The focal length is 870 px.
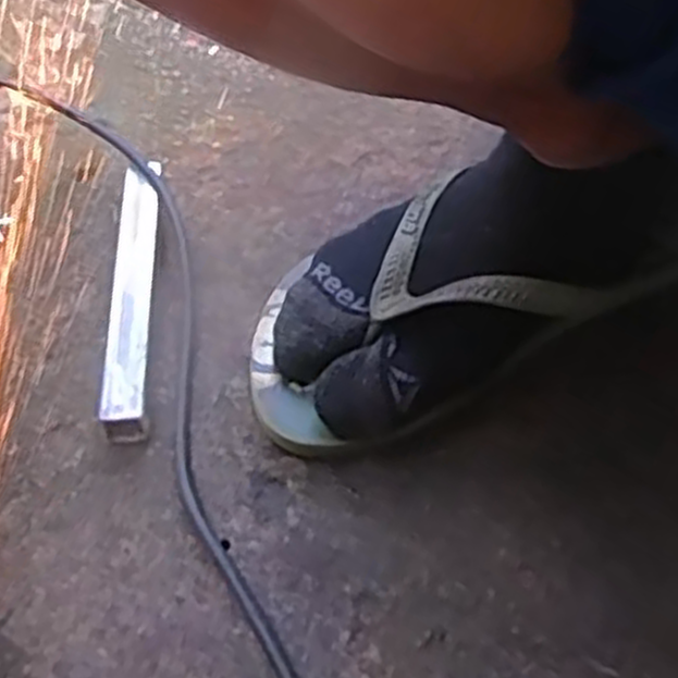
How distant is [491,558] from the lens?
0.381m

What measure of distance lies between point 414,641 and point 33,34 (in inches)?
18.51

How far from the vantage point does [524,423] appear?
421 mm

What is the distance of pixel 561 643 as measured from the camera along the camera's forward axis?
363 millimetres

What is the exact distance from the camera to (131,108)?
0.546 m

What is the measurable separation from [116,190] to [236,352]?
0.447 feet

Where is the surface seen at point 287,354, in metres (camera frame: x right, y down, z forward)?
(-0.024, 0.004, 0.403)

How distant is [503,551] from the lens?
38.3cm

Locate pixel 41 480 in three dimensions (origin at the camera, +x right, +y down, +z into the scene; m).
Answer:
(-0.135, 0.061, 0.399)

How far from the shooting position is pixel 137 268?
0.441 meters

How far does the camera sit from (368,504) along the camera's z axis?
0.395 meters

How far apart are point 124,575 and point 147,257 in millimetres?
156

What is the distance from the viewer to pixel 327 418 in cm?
39.0

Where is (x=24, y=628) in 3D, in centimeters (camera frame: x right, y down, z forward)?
(-12.7, 11.2, 36.3)

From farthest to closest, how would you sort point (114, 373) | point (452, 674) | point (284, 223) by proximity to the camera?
point (284, 223), point (114, 373), point (452, 674)

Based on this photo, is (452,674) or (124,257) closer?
(452,674)

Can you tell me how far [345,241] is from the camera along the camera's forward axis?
1.422 ft

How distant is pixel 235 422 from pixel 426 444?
88 millimetres

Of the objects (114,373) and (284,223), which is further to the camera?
(284,223)

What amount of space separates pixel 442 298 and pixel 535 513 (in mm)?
97

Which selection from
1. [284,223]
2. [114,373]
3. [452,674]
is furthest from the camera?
[284,223]

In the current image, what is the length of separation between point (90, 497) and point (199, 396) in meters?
0.067
